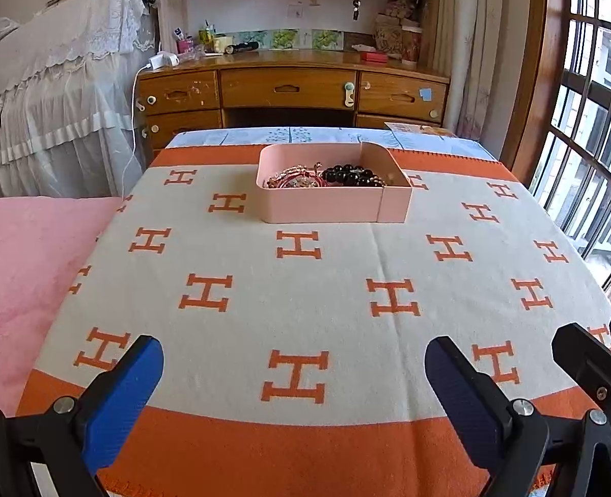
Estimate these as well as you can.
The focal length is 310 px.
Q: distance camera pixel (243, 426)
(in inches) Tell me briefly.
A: Depth: 7.5 in.
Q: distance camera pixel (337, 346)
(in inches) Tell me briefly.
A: Depth: 9.6 in.
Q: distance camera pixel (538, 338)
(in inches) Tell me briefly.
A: Depth: 9.4 in.
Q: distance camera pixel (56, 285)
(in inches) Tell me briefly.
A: Depth: 17.0 in.
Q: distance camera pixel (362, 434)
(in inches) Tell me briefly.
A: Depth: 7.4 in.
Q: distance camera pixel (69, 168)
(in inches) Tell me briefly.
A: Depth: 43.4 in.
